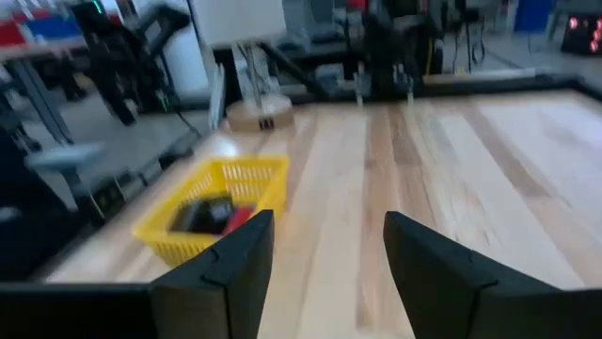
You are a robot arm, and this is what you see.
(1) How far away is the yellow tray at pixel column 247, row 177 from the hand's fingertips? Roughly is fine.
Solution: 30 centimeters
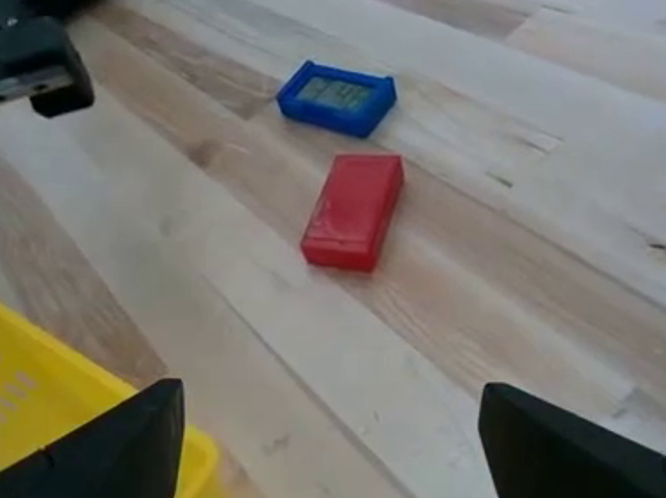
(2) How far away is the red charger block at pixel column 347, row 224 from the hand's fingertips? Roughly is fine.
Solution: 18 centimeters
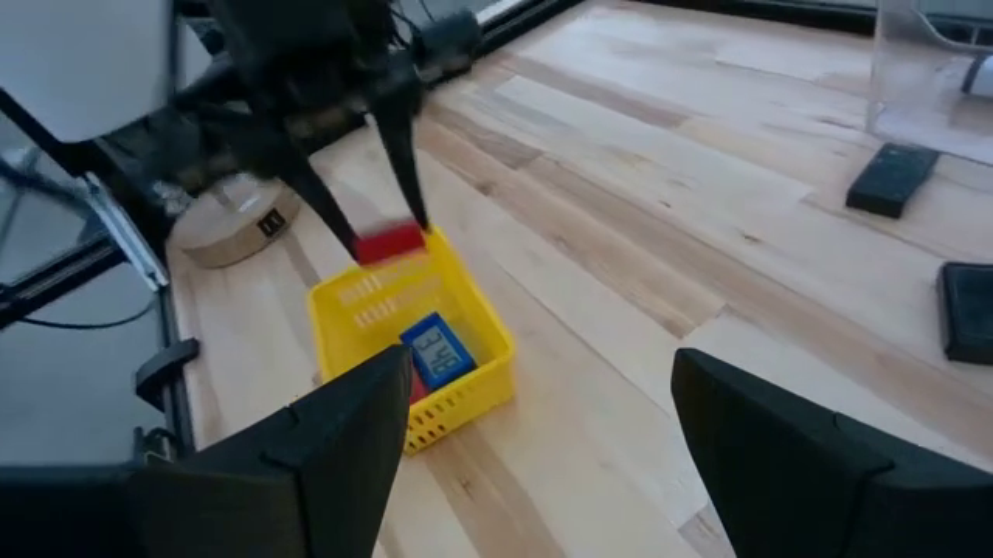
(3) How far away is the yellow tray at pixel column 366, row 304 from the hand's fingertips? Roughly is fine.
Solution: 31 centimeters
